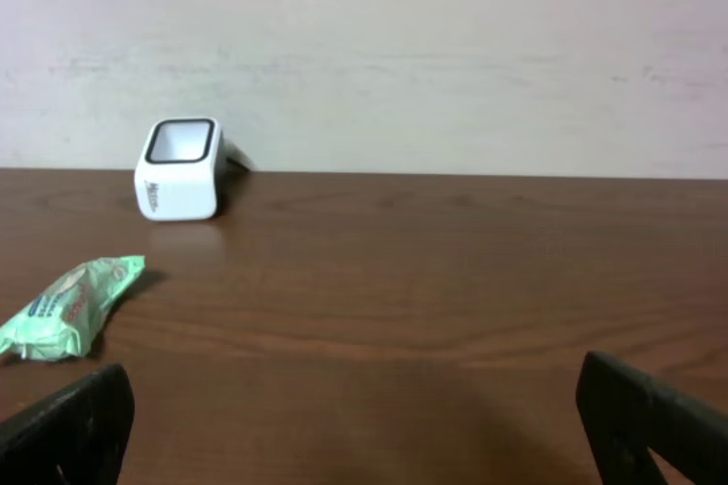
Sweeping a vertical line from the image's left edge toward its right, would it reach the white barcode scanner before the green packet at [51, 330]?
no
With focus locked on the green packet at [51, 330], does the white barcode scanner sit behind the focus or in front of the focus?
behind the focus
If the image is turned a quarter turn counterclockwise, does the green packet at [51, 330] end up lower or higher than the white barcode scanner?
lower
